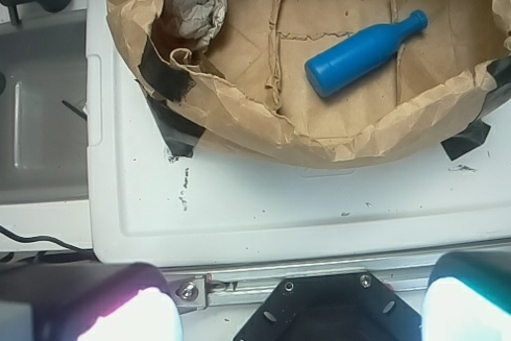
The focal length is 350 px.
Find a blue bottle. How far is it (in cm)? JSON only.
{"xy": [364, 55], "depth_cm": 27.4}
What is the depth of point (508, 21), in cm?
19.9
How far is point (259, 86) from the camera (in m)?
0.293
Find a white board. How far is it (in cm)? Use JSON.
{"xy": [313, 200], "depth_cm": 29.0}
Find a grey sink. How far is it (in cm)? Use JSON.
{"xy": [28, 112], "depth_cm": 31.1}
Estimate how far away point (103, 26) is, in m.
0.308
